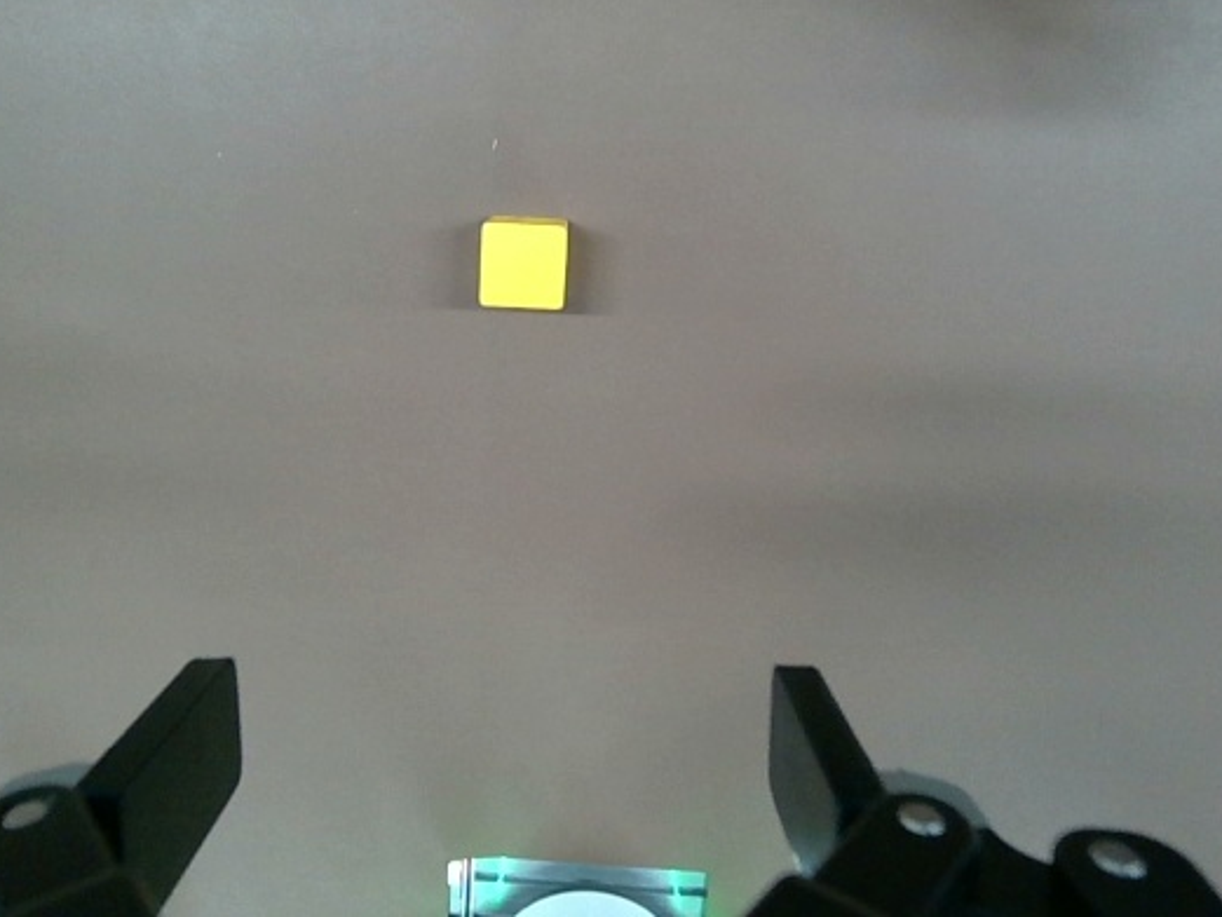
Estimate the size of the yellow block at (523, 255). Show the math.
Physical span ~ 5.2 cm
Edges: (521, 307), (526, 218)
Span in the image = sqrt((526 - 521)**2 + (307 - 218)**2) = 89 px
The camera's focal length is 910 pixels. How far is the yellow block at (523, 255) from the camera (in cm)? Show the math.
Depth = focal length * physical span / span in the image = 910 * 5.2 / 89 = 53.2 cm
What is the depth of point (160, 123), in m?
0.564
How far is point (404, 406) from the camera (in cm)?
60.2
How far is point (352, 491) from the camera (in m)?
0.618
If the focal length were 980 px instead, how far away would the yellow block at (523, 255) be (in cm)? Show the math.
Depth = focal length * physical span / span in the image = 980 * 5.2 / 89 = 57.3 cm
